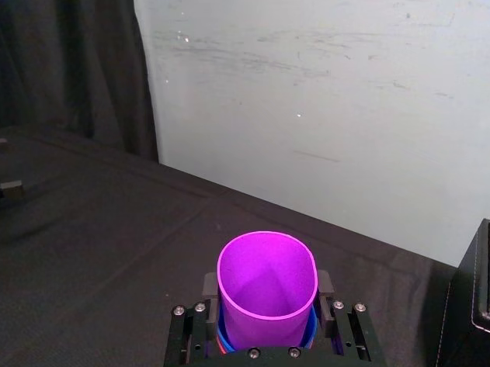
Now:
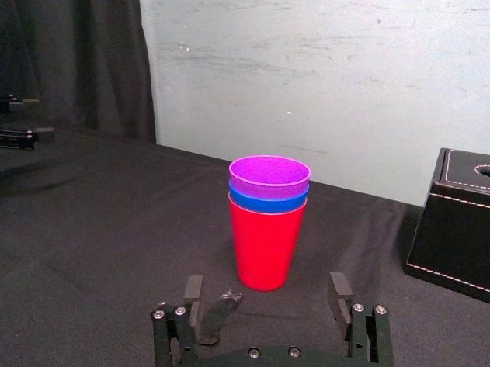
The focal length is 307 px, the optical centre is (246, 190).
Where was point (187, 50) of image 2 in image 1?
[186, 40]
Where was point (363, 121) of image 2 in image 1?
[382, 130]
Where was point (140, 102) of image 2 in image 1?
[136, 98]
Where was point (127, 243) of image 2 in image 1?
[106, 332]
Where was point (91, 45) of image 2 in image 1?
[79, 37]
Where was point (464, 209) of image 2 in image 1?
out of view
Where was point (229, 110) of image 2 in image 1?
[233, 109]
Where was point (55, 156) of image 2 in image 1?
[39, 183]
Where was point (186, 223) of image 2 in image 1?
[175, 297]
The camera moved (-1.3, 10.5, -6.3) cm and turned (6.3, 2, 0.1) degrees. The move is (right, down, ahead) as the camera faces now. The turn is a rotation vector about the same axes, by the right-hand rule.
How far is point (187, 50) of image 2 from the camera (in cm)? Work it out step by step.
In image 1: (186, 40)
Lens distortion: small
Without the rotation = (186, 40) rotated by (-6.3, -2, -0.1) degrees = (178, 79)
Parallax in y = 79 - 50 = 29 px
Pixels from centre = 79 - 190 = -111 px
Depth = (focal length · move down - pixels from centre · move ahead) / parallax = (307 · 10.5 - (-111) · (-6.3)) / 29 = (3223.5 - 699.3) / 29 = 2524.2 / 29 = 87.0 cm
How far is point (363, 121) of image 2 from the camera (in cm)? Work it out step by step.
In image 1: (382, 130)
Lens distortion: small
Without the rotation = (382, 130) rotated by (-6.3, -2, -0.1) degrees = (367, 165)
Parallax in y = 165 - 121 = 44 px
Pixels from centre = 165 - 190 = -25 px
Depth = (focal length · move down - pixels from centre · move ahead) / parallax = (307 · 10.5 - (-25) · (-6.3)) / 44 = (3223.5 - 157.5) / 44 = 3066 / 44 = 69.7 cm
